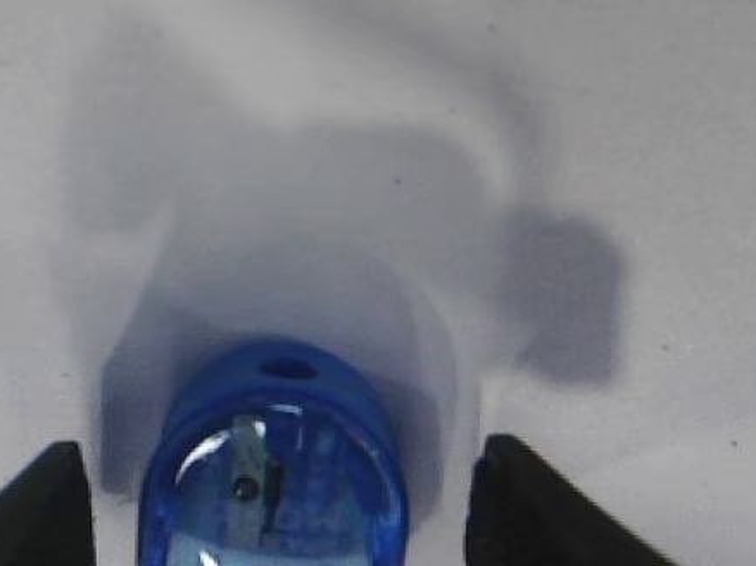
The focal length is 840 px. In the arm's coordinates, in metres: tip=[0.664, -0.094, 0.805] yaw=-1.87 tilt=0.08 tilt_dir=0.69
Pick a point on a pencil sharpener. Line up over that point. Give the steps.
Pencil sharpener: pixel (273, 490)
Where the gripper would land: (274, 462)
Gap right in the picture ~ 0.001 m
Gap up in the picture ~ 0.001 m
Picture right, in the arm's axes = (cos(yaw), sin(yaw)) = (cos(-1.87), sin(-1.87)) = (-0.295, -0.956)
Picture up, in the arm's axes = (-sin(yaw), cos(yaw)) = (0.956, -0.295)
Move = gap right * picture right + gap up * picture up = 0.001 * (-0.295, -0.956) + 0.001 * (0.956, -0.295) = (0.001, -0.001) m
Goal = tip + move = (0.664, -0.094) + (0.001, -0.001) = (0.665, -0.095) m
Distance to move = sqrt(0.001**2 + (-0.001)**2) = 0.001 m
Lined up already (within 0.02 m)? 0.001 < 0.02, so yes
